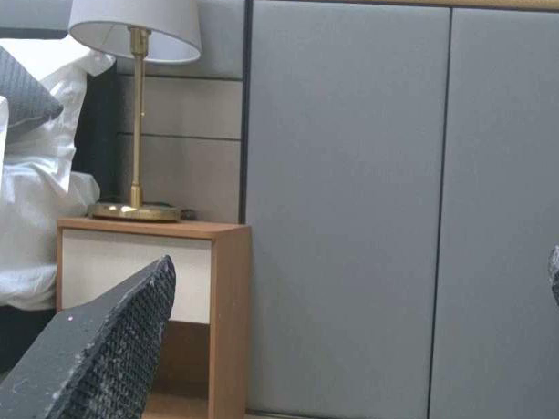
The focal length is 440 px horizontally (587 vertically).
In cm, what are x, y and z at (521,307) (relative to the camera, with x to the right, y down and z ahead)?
(65.5, 19.8, 112.9)

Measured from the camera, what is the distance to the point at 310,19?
119.5cm

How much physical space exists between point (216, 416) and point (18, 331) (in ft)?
1.419

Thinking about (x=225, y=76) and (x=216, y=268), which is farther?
(x=225, y=76)

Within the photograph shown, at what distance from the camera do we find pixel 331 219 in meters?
1.198

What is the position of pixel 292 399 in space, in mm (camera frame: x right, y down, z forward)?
(37, 405, 1232)

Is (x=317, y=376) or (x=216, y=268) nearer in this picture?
(x=216, y=268)

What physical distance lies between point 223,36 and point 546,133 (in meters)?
0.876

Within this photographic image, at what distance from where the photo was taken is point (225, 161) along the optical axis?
1.227m

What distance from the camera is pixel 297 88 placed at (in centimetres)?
120.4

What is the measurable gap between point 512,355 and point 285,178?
28.40 inches

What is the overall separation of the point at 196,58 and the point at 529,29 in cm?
85.5

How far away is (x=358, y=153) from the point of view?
1.183m

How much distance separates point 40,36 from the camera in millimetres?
1229

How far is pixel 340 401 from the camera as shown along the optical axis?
3.984ft

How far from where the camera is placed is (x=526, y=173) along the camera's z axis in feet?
3.673

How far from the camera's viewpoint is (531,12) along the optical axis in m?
1.108

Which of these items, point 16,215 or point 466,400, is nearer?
point 16,215

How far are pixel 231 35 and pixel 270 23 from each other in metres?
0.109

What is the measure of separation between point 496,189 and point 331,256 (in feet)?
1.509

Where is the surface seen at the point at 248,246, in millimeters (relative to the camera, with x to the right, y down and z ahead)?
(-80, 75, 1197)
